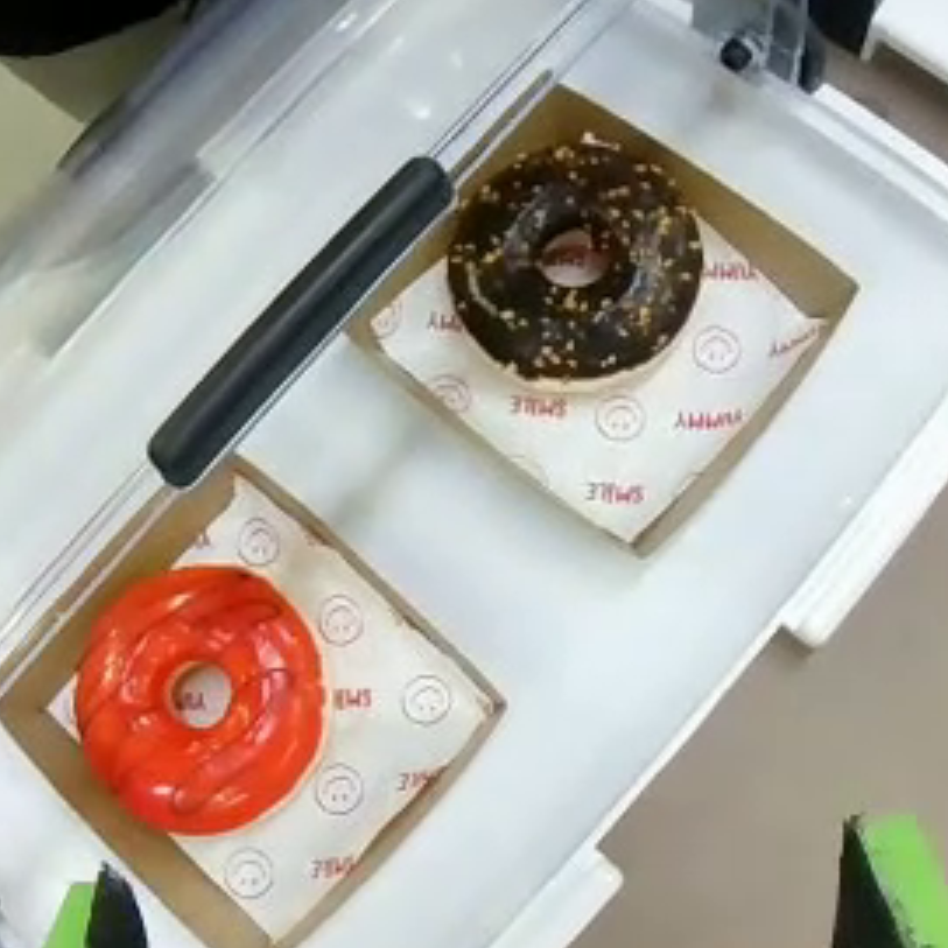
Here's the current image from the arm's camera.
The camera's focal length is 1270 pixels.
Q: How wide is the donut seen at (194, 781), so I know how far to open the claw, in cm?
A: The donut seen at (194, 781): about 9 cm.
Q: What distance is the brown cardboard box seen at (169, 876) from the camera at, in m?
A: It's 0.43 m away.
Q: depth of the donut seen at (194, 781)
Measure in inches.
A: 17 in from the camera.
